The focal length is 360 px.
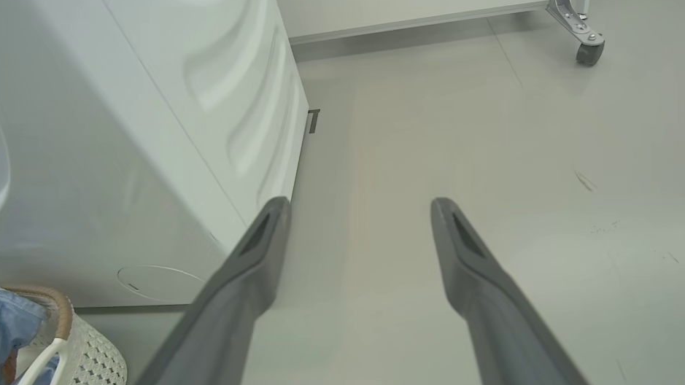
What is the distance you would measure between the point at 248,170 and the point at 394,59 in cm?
66.8

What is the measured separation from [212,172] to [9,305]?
0.282 m

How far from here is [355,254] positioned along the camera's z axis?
1.834ft

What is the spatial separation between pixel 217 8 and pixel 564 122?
627 mm

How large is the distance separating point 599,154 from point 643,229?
6.45 inches

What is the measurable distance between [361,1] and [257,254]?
3.153 feet

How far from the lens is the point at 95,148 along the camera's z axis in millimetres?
286

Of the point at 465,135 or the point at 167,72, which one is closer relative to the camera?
the point at 167,72

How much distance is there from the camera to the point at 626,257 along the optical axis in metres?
0.467

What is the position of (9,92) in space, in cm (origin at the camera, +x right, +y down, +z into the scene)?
(-23.7, -7.1, 24.9)

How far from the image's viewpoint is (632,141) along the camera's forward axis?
61.0cm

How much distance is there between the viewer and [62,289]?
484 millimetres

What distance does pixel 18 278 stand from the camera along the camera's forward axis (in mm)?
463

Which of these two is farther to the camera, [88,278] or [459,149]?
[459,149]

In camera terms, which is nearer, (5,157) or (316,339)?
(5,157)

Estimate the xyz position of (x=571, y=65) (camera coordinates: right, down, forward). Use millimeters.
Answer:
(515, -287, 806)

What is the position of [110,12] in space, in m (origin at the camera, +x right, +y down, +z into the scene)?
(-0.166, -0.128, 0.256)

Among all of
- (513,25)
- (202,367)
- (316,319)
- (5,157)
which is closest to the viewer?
(202,367)

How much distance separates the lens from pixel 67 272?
445mm

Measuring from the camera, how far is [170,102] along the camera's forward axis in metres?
0.314

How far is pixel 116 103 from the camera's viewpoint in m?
0.258

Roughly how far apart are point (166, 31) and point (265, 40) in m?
0.282

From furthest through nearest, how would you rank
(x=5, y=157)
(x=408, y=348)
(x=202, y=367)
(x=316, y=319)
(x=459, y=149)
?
1. (x=459, y=149)
2. (x=316, y=319)
3. (x=408, y=348)
4. (x=5, y=157)
5. (x=202, y=367)
